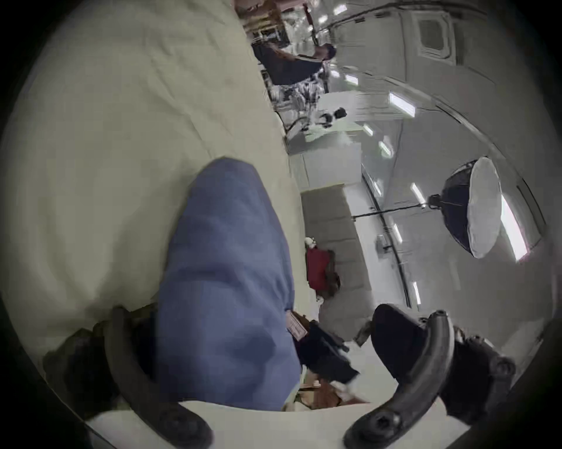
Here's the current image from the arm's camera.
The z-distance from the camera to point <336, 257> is 968 mm.
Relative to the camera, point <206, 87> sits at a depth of 128 mm.
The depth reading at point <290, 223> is 633 mm.
